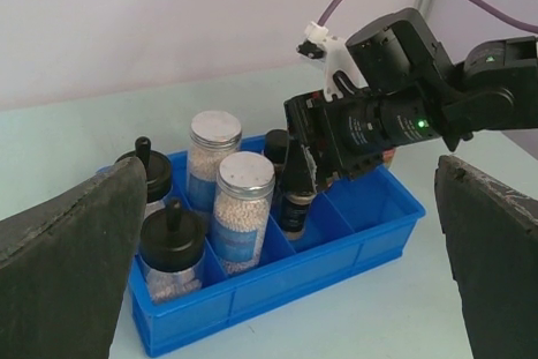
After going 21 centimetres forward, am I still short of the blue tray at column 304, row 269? no
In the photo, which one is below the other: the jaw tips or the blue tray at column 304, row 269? the blue tray at column 304, row 269
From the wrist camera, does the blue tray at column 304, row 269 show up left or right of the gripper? right
